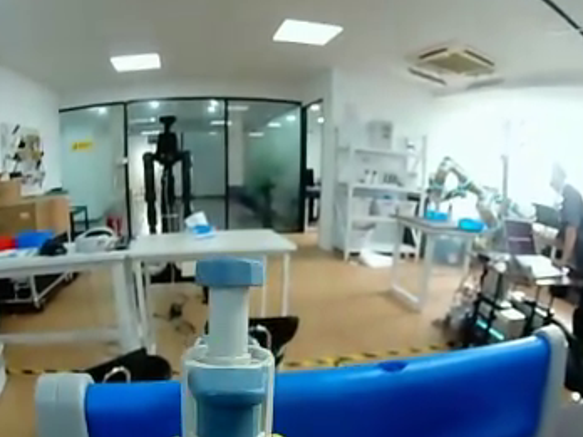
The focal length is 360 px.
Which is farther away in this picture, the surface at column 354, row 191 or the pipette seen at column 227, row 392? surface at column 354, row 191
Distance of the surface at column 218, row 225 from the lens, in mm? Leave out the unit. 5792
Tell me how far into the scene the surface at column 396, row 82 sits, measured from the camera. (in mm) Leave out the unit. 4789
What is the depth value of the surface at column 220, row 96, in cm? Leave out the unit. 553.0
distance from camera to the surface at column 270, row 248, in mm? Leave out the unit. 1693
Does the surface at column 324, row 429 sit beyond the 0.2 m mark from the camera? No.
